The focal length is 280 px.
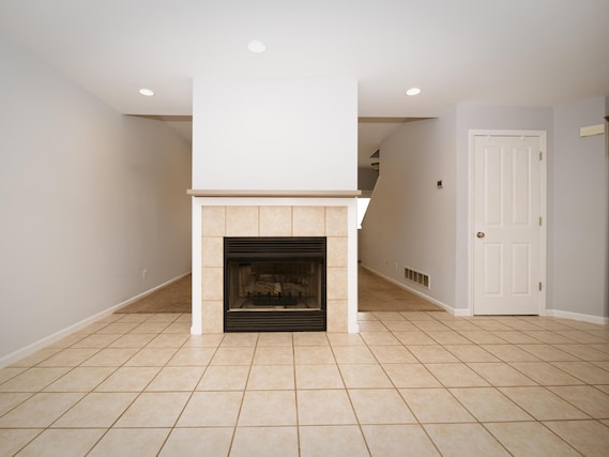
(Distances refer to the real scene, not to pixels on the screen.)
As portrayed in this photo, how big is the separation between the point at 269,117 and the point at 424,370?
2612 millimetres

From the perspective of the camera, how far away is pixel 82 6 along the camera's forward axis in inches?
72.4

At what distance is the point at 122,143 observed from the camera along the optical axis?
364 cm

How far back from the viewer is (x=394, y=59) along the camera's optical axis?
2.54 m

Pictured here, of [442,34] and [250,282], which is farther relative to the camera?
[250,282]

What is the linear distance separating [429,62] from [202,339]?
3.31m

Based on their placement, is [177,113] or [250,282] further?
[177,113]

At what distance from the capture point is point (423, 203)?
4.33 metres

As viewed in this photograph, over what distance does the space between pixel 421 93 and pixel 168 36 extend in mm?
2584

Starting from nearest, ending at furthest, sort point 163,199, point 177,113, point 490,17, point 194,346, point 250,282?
point 490,17, point 194,346, point 250,282, point 177,113, point 163,199

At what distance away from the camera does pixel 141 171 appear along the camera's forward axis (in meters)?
4.14

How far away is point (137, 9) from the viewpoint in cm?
188

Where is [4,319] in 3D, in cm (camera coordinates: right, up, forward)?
(-231, -70, 206)

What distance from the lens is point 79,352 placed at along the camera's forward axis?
7.66 feet

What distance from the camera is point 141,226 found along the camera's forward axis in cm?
414

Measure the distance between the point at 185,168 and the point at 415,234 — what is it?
4707 millimetres

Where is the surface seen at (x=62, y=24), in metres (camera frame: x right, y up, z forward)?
(-1.79, 1.50, 2.00)

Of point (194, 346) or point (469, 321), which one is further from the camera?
point (469, 321)

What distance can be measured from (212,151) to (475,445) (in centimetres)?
289

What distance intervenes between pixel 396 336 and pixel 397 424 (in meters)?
1.32

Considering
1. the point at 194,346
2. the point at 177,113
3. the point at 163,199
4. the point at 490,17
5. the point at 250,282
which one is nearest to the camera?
the point at 490,17

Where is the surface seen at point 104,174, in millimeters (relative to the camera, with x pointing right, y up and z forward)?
(-2399, 639, 3262)

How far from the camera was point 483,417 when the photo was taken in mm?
1643
